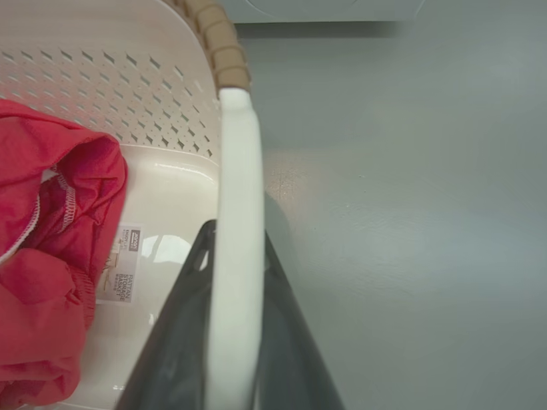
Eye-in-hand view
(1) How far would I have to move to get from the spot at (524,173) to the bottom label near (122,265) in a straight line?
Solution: 27.8 centimeters
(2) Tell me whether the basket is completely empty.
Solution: No, there is crumpled red fabric in it.
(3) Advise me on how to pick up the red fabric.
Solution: Pinch a raised fold of the fabric and lift it straight up, keeping clear of the basket's rim.
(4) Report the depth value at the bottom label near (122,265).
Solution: 21.4 centimeters
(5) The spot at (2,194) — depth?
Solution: 16.0 centimeters
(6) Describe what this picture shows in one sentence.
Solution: A pale plastic basket with a perforated side and a partly brown handle or rim holds crumpled red fabric, with dark gripper fingers reaching over its edge and a smooth grey-green surface beside it.
